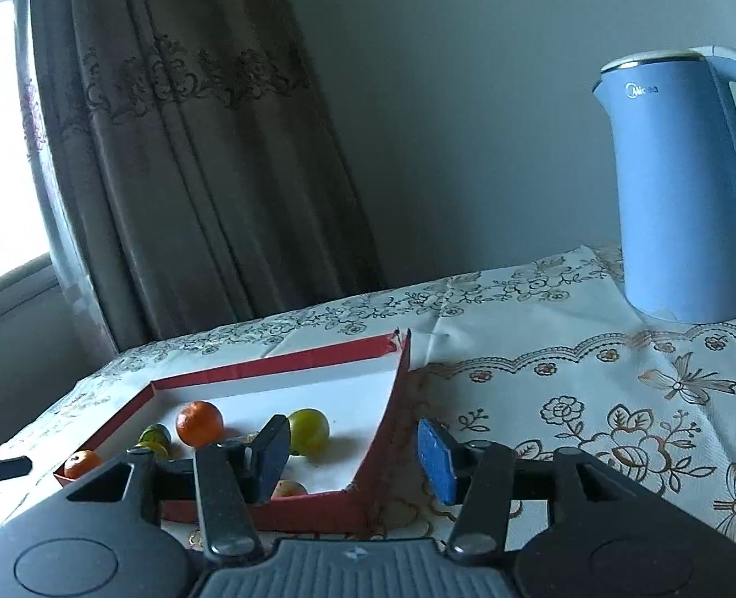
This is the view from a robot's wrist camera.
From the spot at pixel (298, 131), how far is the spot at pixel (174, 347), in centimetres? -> Around 82.9 cm.
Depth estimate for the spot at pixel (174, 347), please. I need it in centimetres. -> Around 67.6 cm.
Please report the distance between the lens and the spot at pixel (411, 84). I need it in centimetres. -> Around 105.6 cm.
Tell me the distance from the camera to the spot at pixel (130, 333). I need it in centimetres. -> Around 81.8 cm.
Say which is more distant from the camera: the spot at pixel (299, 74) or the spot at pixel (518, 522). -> The spot at pixel (299, 74).
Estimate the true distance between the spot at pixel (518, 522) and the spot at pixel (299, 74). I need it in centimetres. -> Around 137.4 cm.
